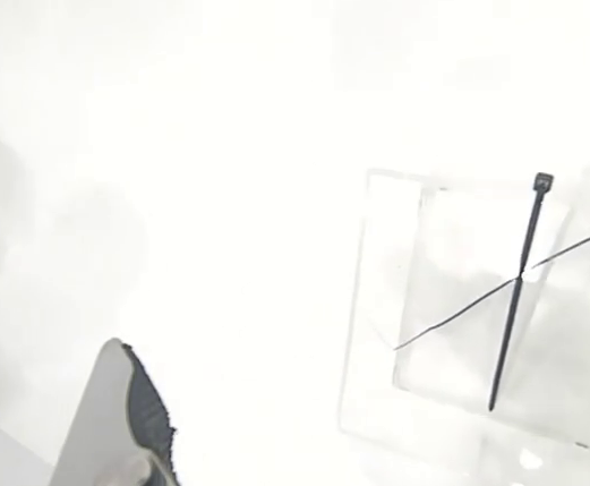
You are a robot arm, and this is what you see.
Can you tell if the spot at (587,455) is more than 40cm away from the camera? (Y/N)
N
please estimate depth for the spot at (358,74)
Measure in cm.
about 20.7cm
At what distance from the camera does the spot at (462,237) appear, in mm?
about 185mm
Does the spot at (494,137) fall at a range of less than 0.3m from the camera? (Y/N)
Y
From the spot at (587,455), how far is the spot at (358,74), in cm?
about 17.0cm
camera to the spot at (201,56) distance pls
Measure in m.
about 0.253m
